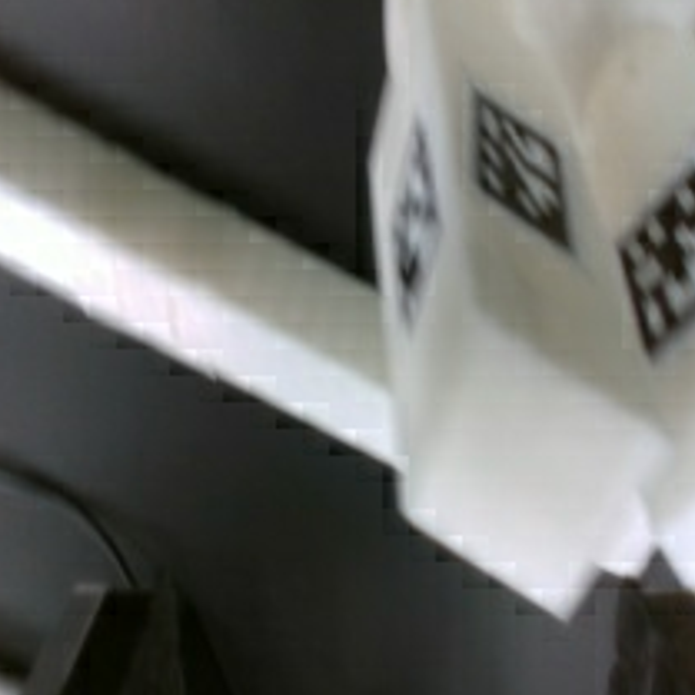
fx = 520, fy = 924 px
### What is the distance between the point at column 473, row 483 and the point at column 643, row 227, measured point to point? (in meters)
0.065m

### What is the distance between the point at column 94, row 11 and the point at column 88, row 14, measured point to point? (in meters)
0.003m

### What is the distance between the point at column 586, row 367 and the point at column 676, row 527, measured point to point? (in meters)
0.033m

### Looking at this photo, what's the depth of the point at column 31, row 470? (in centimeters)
29.3cm

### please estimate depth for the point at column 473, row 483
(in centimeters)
10.4cm

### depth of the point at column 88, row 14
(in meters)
0.190m

